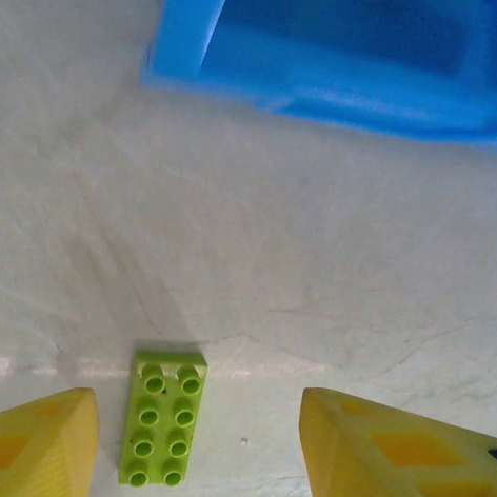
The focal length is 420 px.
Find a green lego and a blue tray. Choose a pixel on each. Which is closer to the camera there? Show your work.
Green lego: at (166, 381), depth ≈ 18.0 cm
Blue tray: at (319, 76), depth ≈ 11.4 cm
Depths: 11.4 < 18.0
Closer to the camera: blue tray
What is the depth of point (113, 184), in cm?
16.3
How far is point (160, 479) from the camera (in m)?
0.189
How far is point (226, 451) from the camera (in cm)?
20.9
